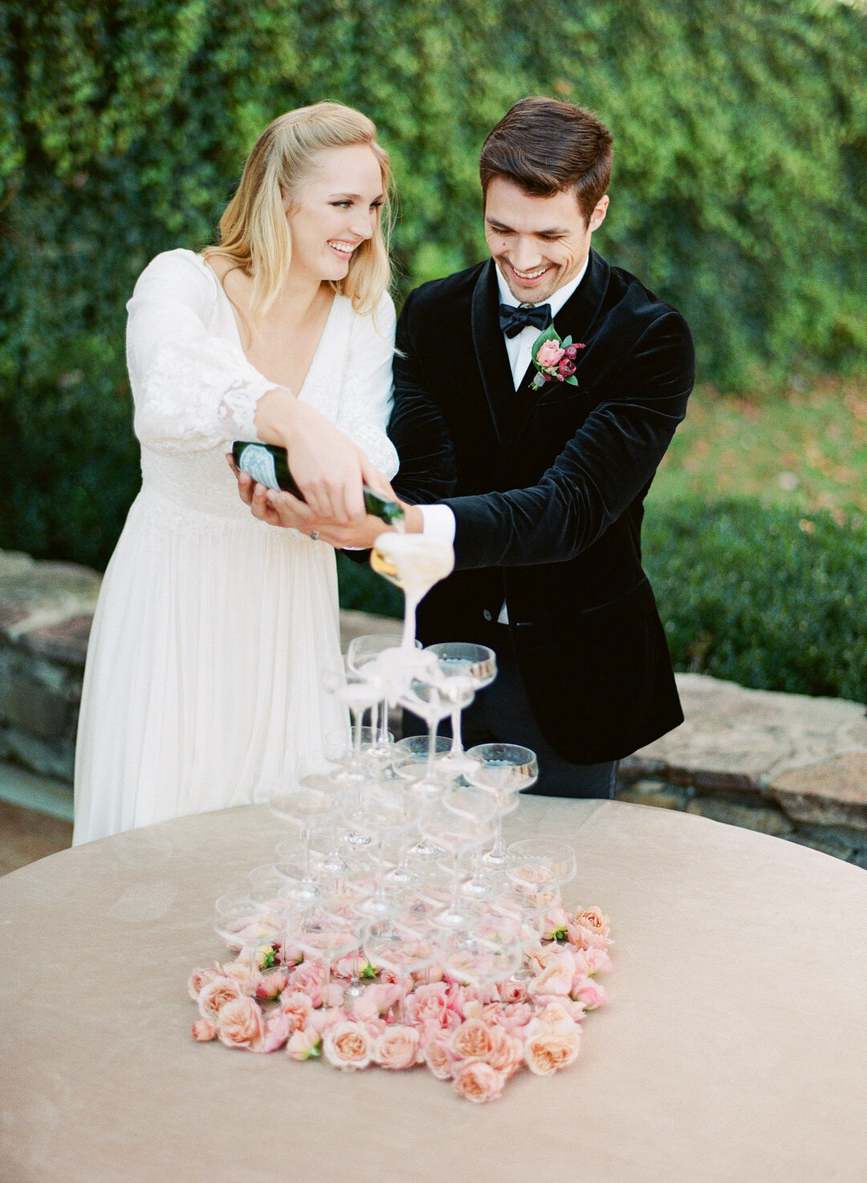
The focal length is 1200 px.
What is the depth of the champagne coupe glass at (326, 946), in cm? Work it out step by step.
Opposite edges: (359, 939), (323, 982)
Physical span ≈ 7.1 cm
Span in pixels = √((359 − 323)² + (982 − 939)²) = 56 px
Depth = focal length × physical span ÷ span in pixels = 1200 × 7.1 ÷ 56 = 152.1 cm
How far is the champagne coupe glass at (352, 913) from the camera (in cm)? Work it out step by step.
Opposite edges: (367, 876), (352, 996)
Physical span ≈ 15.5 cm
Span in pixels = √((367 − 352)² + (996 − 876)²) = 121 px
Depth = focal length × physical span ÷ span in pixels = 1200 × 15.5 ÷ 121 = 153.7 cm
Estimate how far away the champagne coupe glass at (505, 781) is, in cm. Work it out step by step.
Opposite edges: (501, 743), (501, 866)
Physical span ≈ 17.0 cm
Span in pixels = 866 − 743 = 123 px
Depth = focal length × physical span ÷ span in pixels = 1200 × 17.0 ÷ 123 = 165.9 cm
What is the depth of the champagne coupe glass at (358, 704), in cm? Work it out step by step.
Opposite edges: (369, 682), (350, 772)
Physical span ≈ 11.6 cm
Span in pixels = √((369 − 350)² + (772 − 682)²) = 92 px
Depth = focal length × physical span ÷ span in pixels = 1200 × 11.6 ÷ 92 = 151.3 cm
